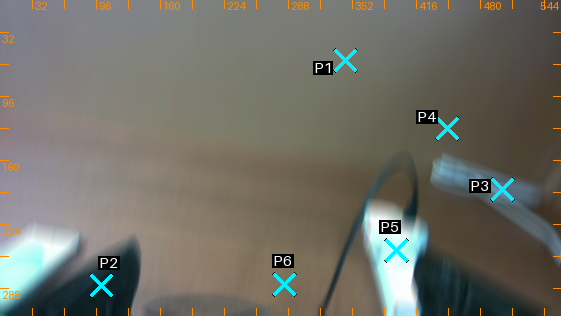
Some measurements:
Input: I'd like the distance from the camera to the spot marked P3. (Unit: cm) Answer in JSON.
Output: {"value_cm": 57.5}
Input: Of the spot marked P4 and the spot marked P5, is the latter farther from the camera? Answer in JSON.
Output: {"value": false}
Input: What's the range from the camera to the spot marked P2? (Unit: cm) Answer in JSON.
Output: {"value_cm": 7.4}
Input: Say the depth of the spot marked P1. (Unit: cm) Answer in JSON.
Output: {"value_cm": 54.2}
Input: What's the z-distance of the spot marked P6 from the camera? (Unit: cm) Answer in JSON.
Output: {"value_cm": 31.3}
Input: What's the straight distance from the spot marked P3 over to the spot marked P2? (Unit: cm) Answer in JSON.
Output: {"value_cm": 71.3}
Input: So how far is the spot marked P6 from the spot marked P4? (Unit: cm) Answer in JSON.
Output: {"value_cm": 47.7}
